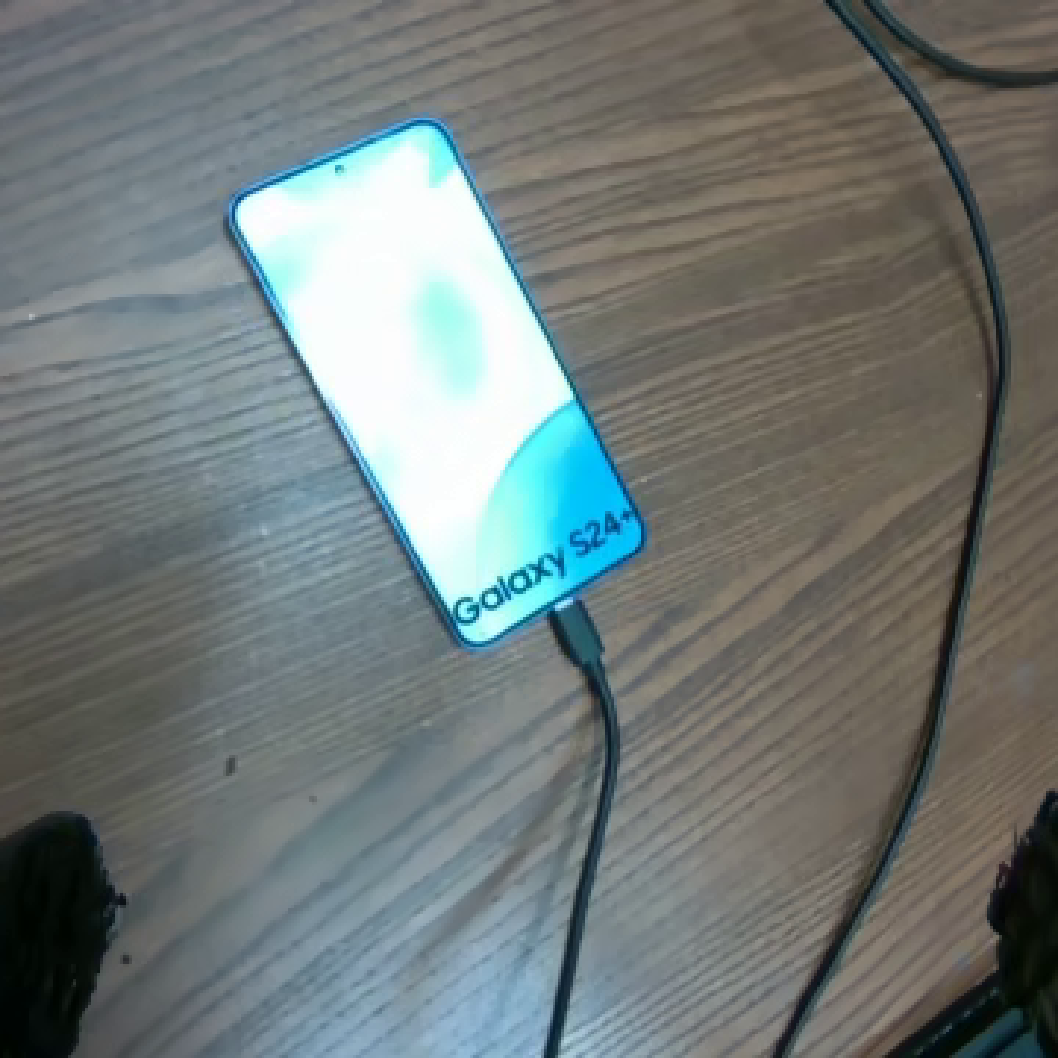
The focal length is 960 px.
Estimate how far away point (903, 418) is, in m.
0.379
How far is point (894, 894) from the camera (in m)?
0.380
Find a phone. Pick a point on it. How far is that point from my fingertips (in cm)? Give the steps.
Where the fingertips would meet: at (563, 868), depth ≈ 9.5 cm
Phone: at (365, 233), depth ≈ 29.4 cm
Forward = object depth - fingertip depth = 29.4 - 9.5 = 19.9 cm
Right of the fingertips ≈ -6.3 cm
Down from the fingertips ≈ -12.5 cm
Total distance = √(forward² + right² + down²) = √(19.9² + (-6.3)² + (-12.5)²) = 24.3 cm
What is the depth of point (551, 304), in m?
0.324
